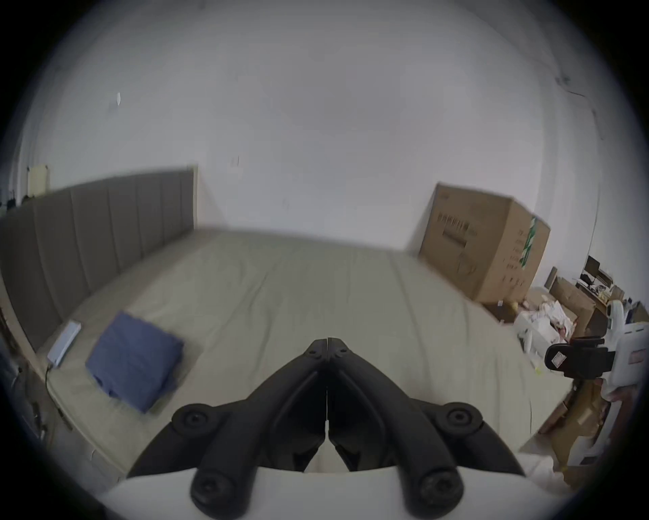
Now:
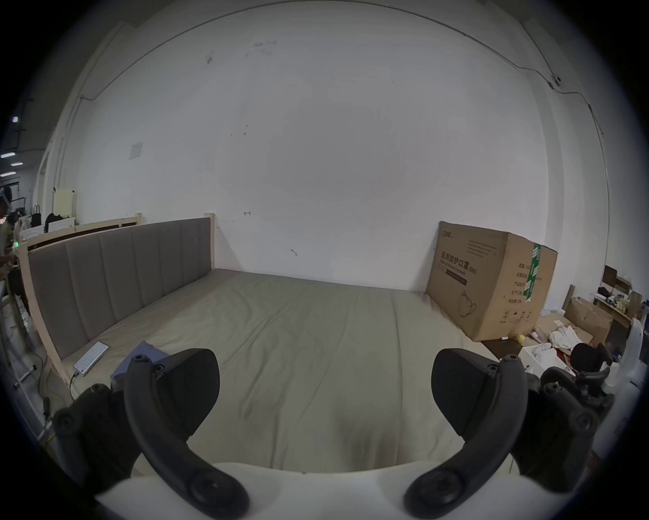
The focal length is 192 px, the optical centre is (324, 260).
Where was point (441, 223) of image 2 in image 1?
[438, 185]
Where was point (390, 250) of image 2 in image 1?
[386, 208]
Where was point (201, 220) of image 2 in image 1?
[183, 173]
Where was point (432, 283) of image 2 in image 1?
[427, 244]
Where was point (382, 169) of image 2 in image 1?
[383, 125]
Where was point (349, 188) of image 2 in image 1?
[348, 141]
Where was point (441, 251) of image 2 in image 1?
[438, 213]
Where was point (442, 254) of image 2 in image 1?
[439, 215]
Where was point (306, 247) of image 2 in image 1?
[298, 201]
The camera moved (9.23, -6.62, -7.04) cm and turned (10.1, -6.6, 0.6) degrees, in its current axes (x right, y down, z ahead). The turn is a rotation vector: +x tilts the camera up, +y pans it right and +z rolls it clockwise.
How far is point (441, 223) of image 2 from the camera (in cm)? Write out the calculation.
Same point in image 1: (438, 185)
Lens distortion: too large to triangulate
Depth by eye: about 110.8 cm
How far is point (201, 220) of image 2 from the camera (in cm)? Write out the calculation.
Same point in image 1: (183, 173)
Lens distortion: too large to triangulate
Depth by eye: about 102.5 cm
